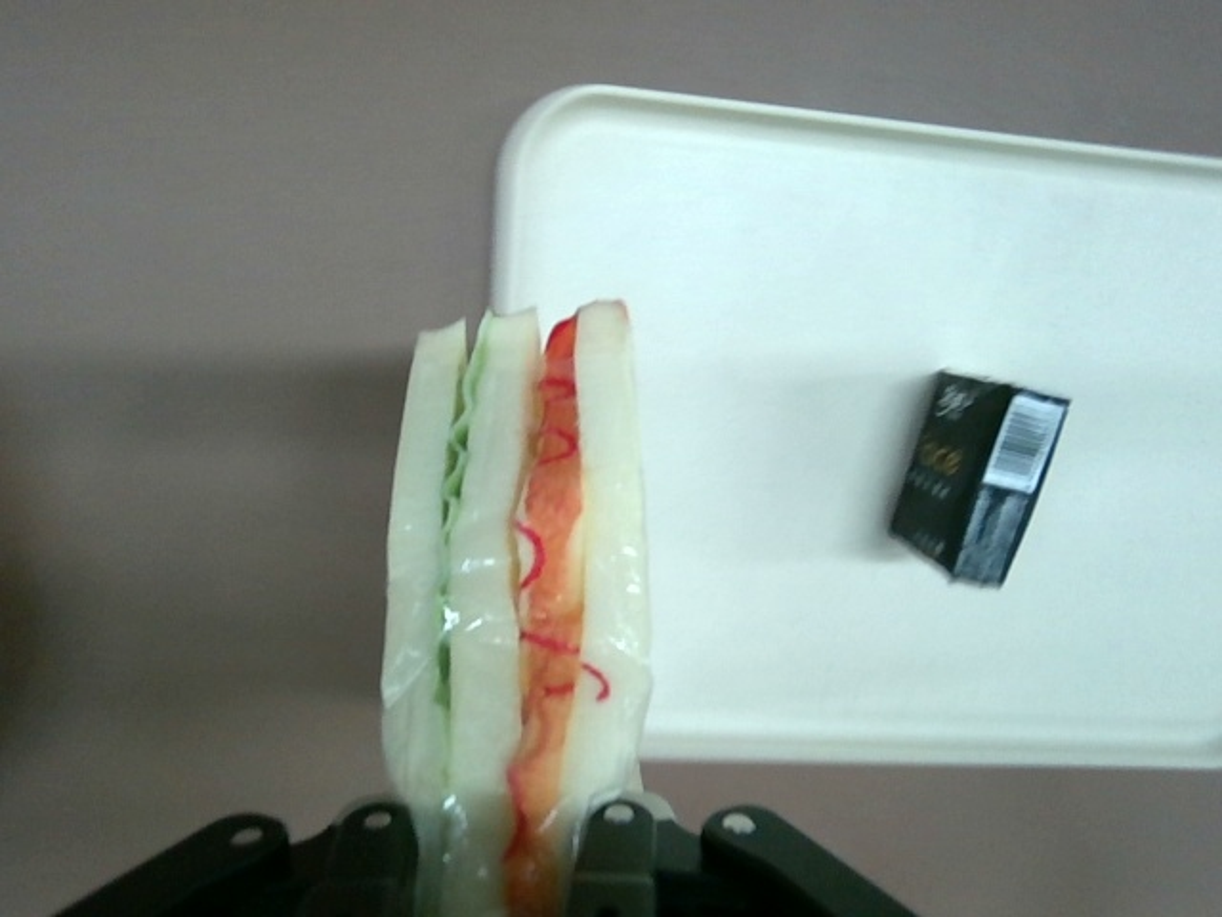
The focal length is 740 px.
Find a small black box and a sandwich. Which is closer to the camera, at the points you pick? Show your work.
Small black box: at (976, 480), depth ≈ 27.4 cm
Sandwich: at (514, 612), depth ≈ 12.9 cm
Comparison: 12.9 < 27.4
Closer to the camera: sandwich
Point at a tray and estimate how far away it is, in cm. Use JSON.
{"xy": [802, 325], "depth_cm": 30.0}
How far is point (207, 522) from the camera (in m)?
0.299
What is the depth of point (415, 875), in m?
0.109
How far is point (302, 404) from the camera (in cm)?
29.2
